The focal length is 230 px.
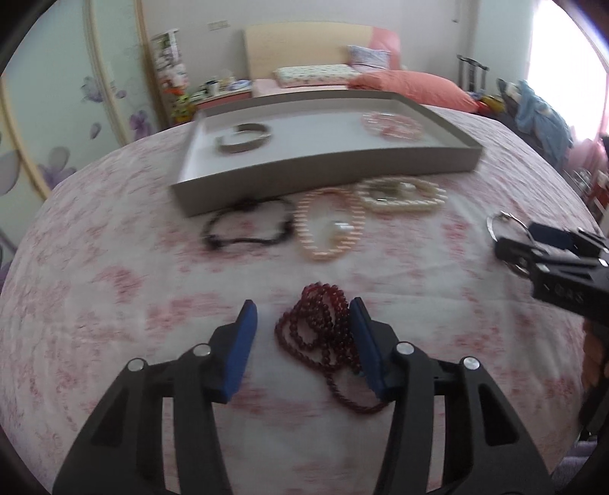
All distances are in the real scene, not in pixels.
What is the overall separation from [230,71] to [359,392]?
7.552 feet

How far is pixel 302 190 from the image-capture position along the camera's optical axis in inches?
7.23

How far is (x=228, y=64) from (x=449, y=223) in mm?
2227

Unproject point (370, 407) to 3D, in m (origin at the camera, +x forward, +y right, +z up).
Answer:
(0.089, 0.031, -0.075)

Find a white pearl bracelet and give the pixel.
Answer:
(402, 196)

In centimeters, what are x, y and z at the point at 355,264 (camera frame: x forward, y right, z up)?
(14.1, 3.2, -1.0)

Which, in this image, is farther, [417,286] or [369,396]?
[417,286]

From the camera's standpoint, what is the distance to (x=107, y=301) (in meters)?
0.125

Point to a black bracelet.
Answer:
[247, 229]

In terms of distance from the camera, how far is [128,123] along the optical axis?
1.070 metres

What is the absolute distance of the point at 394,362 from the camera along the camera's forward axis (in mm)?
70

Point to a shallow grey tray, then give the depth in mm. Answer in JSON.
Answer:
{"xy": [324, 168], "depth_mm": 170}

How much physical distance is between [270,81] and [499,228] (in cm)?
200.6

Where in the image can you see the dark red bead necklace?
(324, 335)

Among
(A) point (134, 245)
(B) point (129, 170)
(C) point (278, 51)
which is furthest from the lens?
(C) point (278, 51)

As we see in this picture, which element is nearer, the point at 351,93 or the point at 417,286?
the point at 417,286

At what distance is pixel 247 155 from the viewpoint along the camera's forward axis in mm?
227

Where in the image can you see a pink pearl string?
(331, 229)

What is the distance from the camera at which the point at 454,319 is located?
0.370ft

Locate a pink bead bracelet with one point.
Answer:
[392, 124]

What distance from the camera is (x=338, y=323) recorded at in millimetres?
113

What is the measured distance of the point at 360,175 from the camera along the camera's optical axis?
0.606 feet

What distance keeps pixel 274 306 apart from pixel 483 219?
0.625 feet
